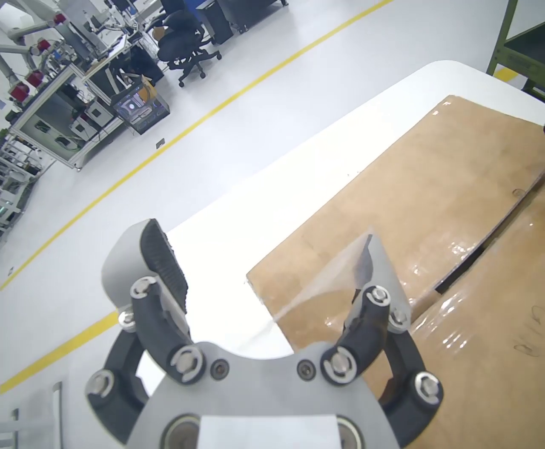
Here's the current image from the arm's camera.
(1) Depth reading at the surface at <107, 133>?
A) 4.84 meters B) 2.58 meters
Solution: B)
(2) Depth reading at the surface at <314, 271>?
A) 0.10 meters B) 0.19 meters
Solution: B)
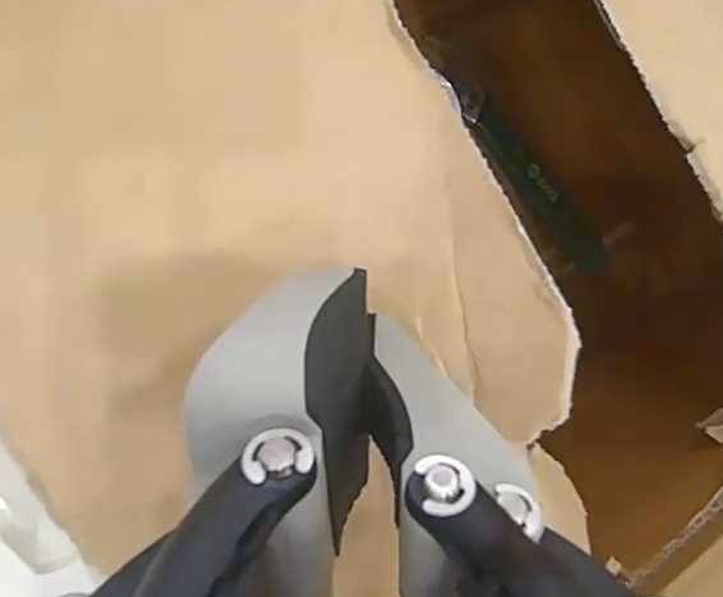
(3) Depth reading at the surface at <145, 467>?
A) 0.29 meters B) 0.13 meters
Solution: B)
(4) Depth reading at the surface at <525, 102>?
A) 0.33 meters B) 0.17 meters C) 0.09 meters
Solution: A)
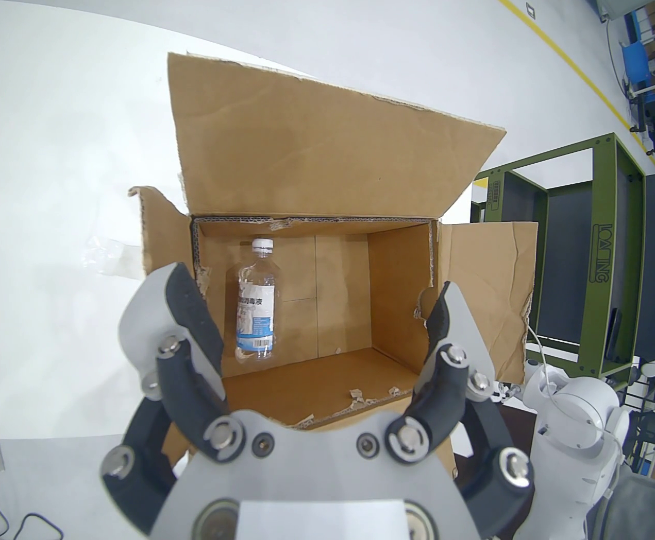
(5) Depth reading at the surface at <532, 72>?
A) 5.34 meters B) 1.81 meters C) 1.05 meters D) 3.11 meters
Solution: B)
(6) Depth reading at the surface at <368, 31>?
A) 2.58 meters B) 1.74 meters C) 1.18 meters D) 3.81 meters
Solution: C)
